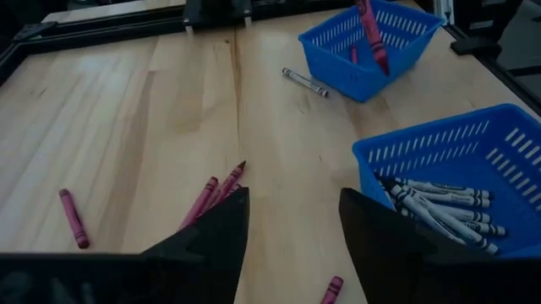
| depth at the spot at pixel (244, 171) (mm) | 287 |
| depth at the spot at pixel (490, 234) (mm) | 217 |
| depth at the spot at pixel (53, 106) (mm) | 394 |
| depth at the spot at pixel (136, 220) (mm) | 262 |
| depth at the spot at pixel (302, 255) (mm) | 227 |
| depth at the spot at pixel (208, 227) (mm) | 71 |
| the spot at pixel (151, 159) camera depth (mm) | 311 |
